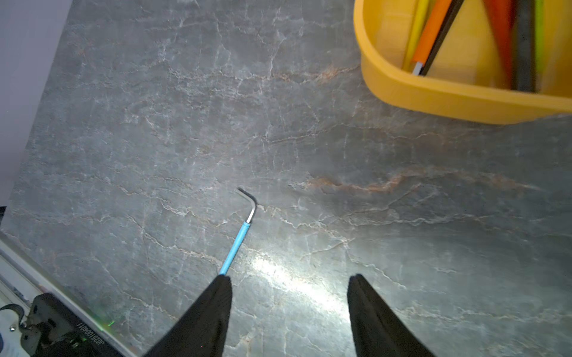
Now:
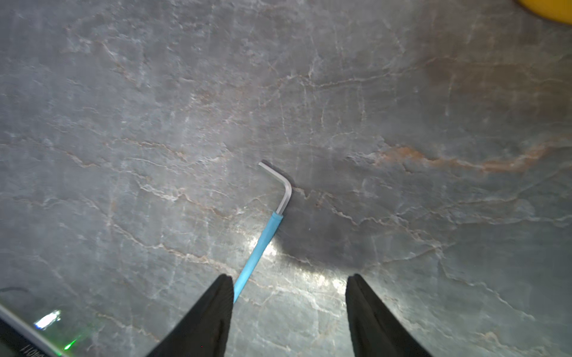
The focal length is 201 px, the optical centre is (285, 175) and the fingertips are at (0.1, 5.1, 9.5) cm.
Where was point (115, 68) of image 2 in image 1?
[152, 132]
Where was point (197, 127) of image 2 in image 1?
[200, 168]
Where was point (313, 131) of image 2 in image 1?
[268, 169]
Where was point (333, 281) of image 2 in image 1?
[282, 266]
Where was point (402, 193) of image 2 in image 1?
[321, 207]
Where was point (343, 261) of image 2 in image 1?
[288, 253]
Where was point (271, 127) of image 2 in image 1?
[244, 167]
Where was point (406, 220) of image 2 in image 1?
[324, 224]
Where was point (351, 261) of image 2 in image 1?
[292, 252]
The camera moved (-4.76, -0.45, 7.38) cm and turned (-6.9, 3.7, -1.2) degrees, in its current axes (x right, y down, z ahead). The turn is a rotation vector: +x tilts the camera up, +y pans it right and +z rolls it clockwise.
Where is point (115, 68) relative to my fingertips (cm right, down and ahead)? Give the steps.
Same point in image 1: (152, 132)
Lens distortion: small
With the camera's turn undone = (152, 132) rotated by (6.9, -3.7, 1.2) degrees = (128, 100)
Disparity in y = 100 - 68 = 32 px
Pixels from centre = 100 - 175 = -75 px
Depth = (focal length * move down - pixels from centre * move ahead) / disparity = (201 * (-0.45) - (-75) * 7.38) / 32 = (-90.45 - (-553.5)) / 32 = 463.05 / 32 = 14.5 cm
Right of the camera: about -12.4 cm
Down from the camera: about -7.2 cm
From the fingertips = (right, down, depth) - fingertips = (-12.4, -7.2, 14.5) - (0.1, 5.1, 9.5) = (-12.5, -12.3, 5.0) cm
Between the fingers? no
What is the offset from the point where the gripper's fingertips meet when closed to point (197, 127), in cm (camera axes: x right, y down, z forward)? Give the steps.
Same point in image 1: (200, 168)
Lens distortion: small
With the camera's turn undone = (200, 168) rotated by (6.9, -3.7, 1.2) degrees = (183, 141)
Disparity in x = 183 - 197 = -14 px
Pixels from centre = 183 - 285 = -102 px
Depth = (focal length * move right - pixels from centre * move ahead) / disparity = (201 * (-4.76) - (-102) * 7.38) / (-14) = (-956.76 - (-752.76)) / (-14) = -204 / (-14) = 14.6 cm
Right of the camera: about -6.4 cm
Down from the camera: about -3.3 cm
From the fingertips = (right, down, depth) - fingertips = (-6.4, -3.3, 14.6) - (0.1, 5.1, 9.5) = (-6.5, -8.4, 5.1) cm
Between the fingers? no
